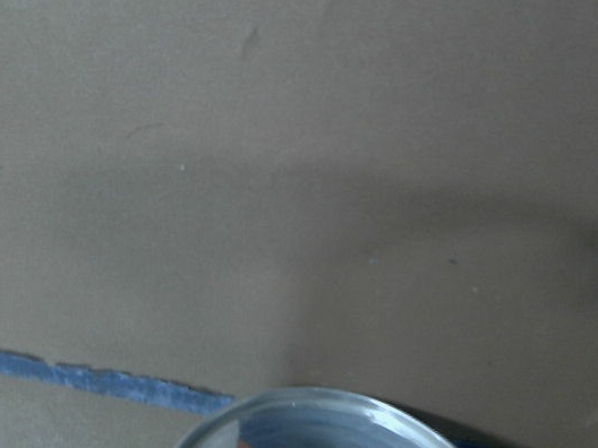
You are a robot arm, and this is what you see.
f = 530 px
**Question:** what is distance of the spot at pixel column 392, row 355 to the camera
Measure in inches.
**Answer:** 5.8 in

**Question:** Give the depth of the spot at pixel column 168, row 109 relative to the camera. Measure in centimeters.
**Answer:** 13.7 cm

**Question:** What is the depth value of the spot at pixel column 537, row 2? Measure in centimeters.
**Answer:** 11.6 cm

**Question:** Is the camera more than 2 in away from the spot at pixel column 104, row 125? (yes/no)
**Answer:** yes

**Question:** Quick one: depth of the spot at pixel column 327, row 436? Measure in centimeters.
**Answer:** 15.2 cm

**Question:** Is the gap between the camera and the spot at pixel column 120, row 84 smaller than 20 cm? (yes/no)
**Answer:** yes

